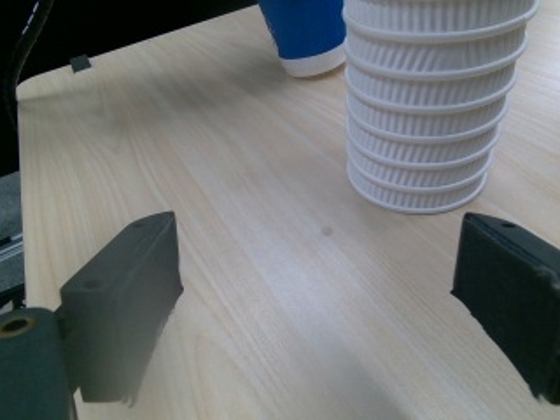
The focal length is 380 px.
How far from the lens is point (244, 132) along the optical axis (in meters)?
0.284

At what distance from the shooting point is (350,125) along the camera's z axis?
19.7 centimetres

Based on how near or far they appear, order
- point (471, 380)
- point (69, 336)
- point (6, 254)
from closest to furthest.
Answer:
point (69, 336) < point (471, 380) < point (6, 254)

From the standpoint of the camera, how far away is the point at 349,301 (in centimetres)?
16.7

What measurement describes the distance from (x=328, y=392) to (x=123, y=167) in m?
0.208

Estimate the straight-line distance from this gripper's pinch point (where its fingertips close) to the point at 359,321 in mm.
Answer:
67

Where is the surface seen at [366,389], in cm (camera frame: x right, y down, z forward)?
(3.2, 6.6, 14.0)

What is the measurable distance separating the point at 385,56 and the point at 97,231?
183 millimetres

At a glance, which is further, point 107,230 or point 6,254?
point 6,254

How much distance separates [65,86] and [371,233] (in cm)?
37.3

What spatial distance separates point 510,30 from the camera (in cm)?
14.0

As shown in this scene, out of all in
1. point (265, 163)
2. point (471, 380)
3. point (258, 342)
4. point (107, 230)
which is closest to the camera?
point (471, 380)

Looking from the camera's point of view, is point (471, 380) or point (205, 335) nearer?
point (471, 380)

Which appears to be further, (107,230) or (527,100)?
(527,100)

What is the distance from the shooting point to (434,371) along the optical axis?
14.1 cm

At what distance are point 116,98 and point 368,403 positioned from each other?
340 millimetres

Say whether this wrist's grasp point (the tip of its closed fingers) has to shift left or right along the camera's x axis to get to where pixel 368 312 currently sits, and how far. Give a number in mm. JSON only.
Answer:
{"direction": "right", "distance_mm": 28}

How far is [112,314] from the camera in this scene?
0.064 meters

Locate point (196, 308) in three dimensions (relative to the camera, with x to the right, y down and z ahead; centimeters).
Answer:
(-3.8, 4.6, 17.6)

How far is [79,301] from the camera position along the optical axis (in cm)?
6.4

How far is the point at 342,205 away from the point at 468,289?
0.393 ft

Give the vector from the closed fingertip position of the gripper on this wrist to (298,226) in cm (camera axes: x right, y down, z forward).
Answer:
(0.0, 0.3, 9.3)

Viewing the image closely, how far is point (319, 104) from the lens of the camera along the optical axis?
29.7 cm

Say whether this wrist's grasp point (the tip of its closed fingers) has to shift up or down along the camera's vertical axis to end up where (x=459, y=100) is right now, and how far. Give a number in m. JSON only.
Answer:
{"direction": "up", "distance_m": 0.052}

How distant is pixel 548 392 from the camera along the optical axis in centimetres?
7.0

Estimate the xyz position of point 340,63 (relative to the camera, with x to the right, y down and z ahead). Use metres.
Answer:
(0.053, -0.128, 0.332)

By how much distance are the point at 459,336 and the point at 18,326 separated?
14.7 cm
